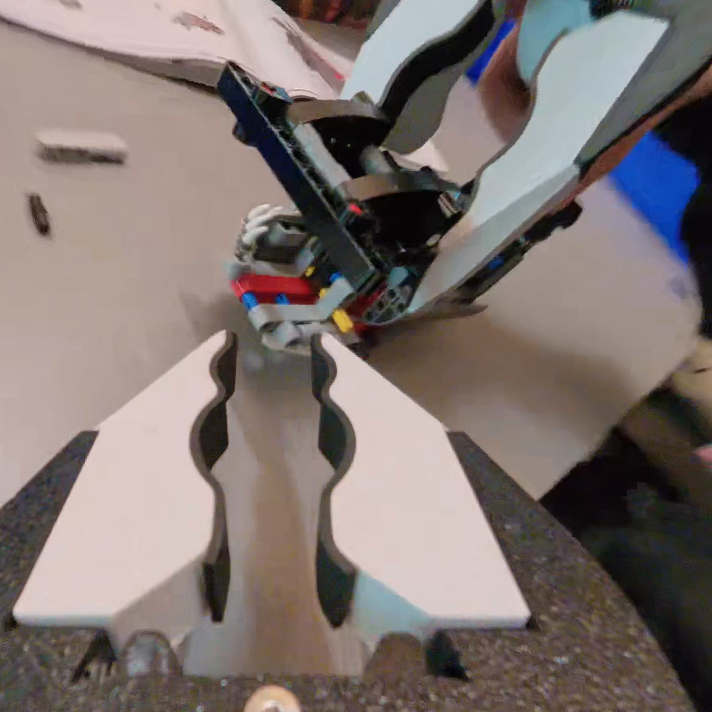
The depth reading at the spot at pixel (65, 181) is 7.3 in.
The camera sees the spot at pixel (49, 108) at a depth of 8.0 in.
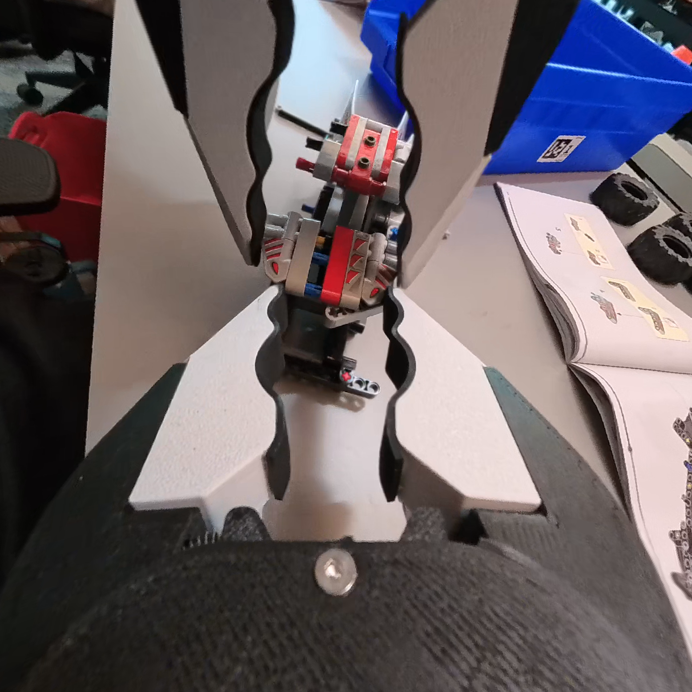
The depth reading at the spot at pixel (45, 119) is 31.8 in.
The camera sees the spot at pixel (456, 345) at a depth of 4.0 in.
